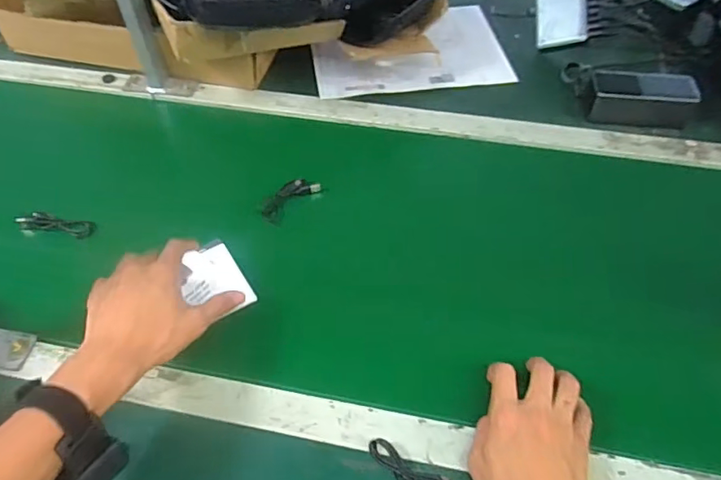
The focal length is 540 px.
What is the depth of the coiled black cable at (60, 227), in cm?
65.5
